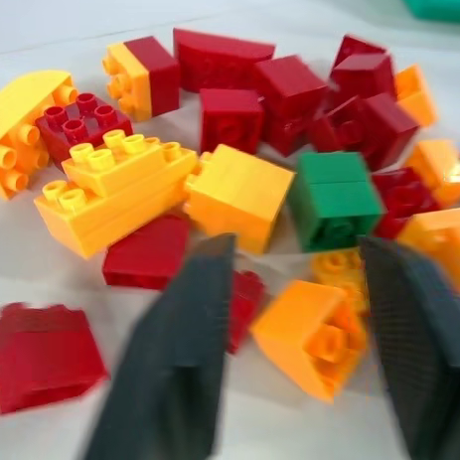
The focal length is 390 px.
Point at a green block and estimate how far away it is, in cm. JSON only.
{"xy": [335, 204], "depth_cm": 16.7}
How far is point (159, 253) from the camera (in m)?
0.161
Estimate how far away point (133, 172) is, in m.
0.155
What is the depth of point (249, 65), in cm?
22.1
